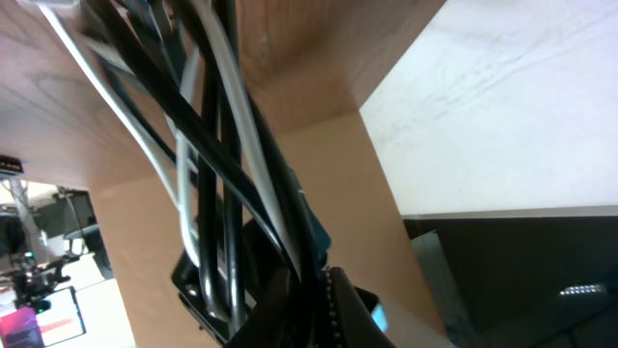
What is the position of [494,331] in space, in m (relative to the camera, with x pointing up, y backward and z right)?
(-0.415, -0.823, 0.487)

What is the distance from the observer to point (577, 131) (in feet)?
1.238

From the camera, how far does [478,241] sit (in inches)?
29.41

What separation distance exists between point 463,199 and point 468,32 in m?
0.325

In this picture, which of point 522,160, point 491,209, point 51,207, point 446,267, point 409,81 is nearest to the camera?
point 522,160

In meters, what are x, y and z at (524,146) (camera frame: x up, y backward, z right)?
(0.041, -0.457, 0.314)

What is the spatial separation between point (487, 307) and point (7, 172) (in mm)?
1081

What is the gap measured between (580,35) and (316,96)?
49.2 cm

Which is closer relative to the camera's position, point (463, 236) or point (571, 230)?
point (571, 230)

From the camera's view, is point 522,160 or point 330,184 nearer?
point 522,160

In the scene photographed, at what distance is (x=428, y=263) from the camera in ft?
3.120

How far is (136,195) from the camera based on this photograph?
894 mm

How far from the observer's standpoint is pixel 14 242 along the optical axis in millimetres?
2439

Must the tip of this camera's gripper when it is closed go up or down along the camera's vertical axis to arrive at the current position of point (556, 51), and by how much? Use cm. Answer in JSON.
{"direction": "up", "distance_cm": 17.9}

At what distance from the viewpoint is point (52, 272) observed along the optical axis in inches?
84.34

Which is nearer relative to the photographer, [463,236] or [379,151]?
[463,236]

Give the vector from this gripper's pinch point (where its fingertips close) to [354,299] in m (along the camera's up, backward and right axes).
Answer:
(0.005, 0.023, 0.011)

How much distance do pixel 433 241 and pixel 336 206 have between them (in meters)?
0.319

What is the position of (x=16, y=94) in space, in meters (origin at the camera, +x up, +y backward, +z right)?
(0.092, -0.358, -0.340)

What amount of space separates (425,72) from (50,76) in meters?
0.592

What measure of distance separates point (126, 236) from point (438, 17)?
3.027 feet

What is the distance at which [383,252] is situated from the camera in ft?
3.082

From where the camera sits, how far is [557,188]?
43.2cm

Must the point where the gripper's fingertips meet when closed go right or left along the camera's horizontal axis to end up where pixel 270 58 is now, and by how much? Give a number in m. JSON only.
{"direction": "left", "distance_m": 0.062}

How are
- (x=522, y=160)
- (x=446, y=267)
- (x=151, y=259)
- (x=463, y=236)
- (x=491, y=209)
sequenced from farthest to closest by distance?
(x=446, y=267)
(x=151, y=259)
(x=463, y=236)
(x=491, y=209)
(x=522, y=160)

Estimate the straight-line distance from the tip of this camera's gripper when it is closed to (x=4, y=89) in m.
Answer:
0.439

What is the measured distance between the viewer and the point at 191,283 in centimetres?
20.2
